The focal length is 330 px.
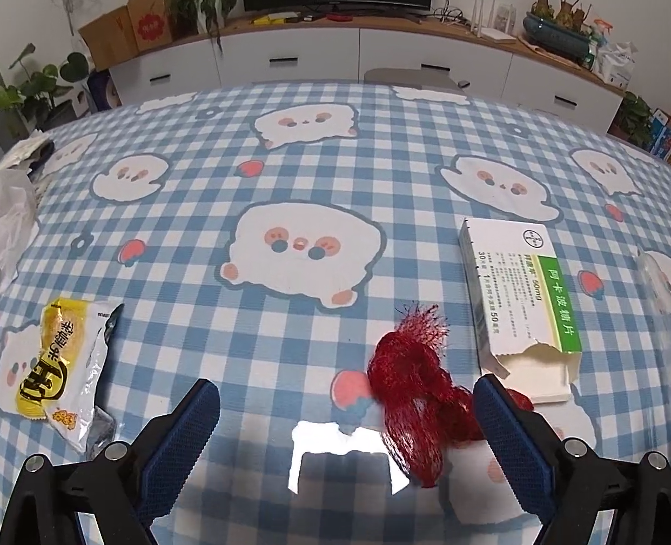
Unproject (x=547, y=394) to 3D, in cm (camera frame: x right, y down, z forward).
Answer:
(12.0, 6.7, 15.0)

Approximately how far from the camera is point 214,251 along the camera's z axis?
21.3 centimetres

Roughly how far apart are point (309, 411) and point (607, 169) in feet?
1.312

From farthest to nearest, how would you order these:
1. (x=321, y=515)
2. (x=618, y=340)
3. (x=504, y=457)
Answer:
(x=618, y=340) > (x=321, y=515) > (x=504, y=457)

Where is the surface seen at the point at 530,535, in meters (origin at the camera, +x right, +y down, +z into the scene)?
(0.100, 0.133, 0.107)

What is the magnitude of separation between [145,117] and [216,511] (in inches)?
16.88

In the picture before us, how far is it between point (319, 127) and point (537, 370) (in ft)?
0.886

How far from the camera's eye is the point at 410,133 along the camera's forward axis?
0.287 metres

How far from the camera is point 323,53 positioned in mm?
1045

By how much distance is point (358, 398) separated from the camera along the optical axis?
0.158m

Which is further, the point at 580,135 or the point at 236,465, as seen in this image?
the point at 580,135

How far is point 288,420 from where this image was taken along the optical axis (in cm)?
15.2

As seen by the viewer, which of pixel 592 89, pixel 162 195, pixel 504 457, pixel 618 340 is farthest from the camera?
pixel 592 89

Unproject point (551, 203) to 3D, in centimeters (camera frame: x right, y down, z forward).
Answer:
(18.4, -6.2, 23.8)

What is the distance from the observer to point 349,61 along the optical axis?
106.2cm

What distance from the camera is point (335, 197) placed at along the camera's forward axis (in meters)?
0.237

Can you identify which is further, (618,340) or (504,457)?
(618,340)

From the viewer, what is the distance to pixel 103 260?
21.4cm

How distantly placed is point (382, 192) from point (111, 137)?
35.2 cm

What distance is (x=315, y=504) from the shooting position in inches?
5.03

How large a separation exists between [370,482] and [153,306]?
0.164 m

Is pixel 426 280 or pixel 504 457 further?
pixel 426 280

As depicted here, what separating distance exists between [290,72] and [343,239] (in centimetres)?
120.1
